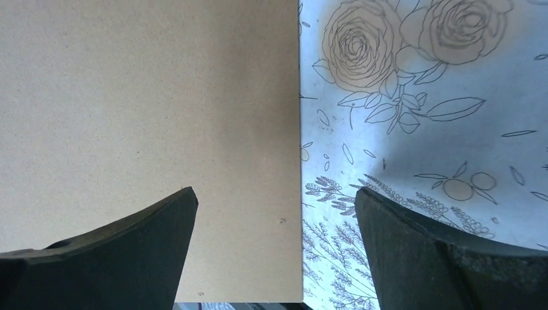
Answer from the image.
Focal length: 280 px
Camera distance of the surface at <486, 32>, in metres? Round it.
Roughly 0.09 m.
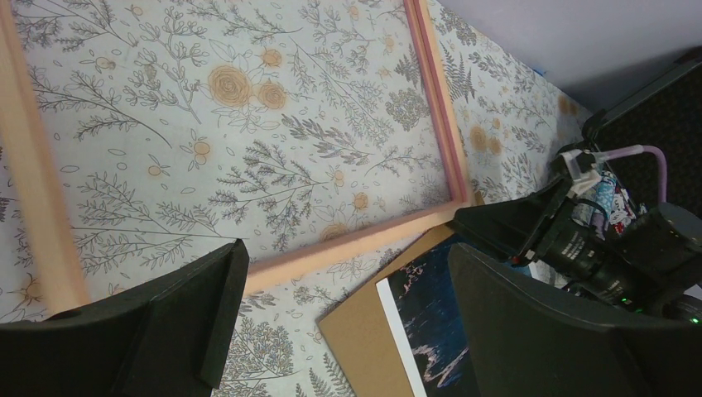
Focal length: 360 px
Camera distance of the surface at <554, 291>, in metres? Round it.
Roughly 0.09 m.
